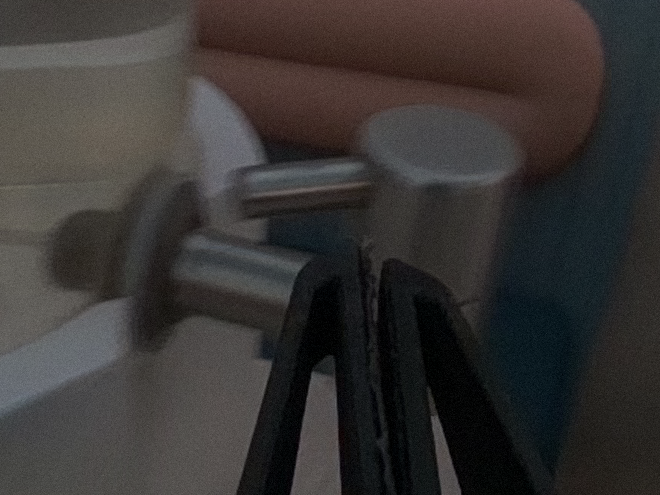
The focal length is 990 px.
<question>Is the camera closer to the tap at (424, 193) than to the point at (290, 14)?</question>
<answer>Yes</answer>
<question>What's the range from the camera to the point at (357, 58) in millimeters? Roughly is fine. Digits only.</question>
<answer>1132</answer>
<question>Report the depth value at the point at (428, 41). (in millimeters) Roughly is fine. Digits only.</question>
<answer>1101</answer>
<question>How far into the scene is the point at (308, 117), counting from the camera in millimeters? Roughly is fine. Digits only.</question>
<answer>1172</answer>
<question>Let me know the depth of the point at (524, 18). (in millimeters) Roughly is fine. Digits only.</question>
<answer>1077</answer>
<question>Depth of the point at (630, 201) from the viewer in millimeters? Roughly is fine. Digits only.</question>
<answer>1174</answer>
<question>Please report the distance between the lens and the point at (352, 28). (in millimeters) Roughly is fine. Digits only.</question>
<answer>1113</answer>
